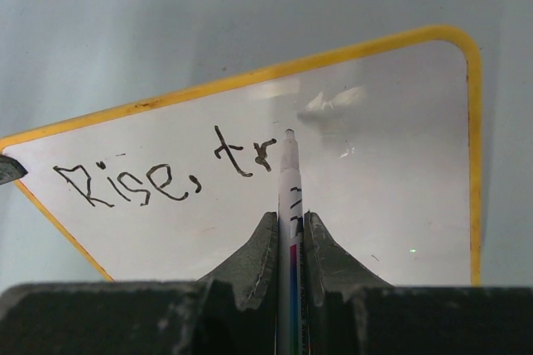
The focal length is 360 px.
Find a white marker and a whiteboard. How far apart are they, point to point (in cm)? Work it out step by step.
White marker: at (292, 332), depth ≈ 9.6 cm
Whiteboard: at (151, 179), depth ≈ 22.8 cm
Gap across the image ≈ 10.0 cm
Depth gap = 22.8 − 9.6 = 13.2 cm
Straight-line distance = √(gap across the image² + depth gap²) = √(10.0² + 13.2²) = 16.6 cm
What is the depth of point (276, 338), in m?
0.096
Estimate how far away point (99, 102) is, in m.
0.444
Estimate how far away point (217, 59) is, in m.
0.400
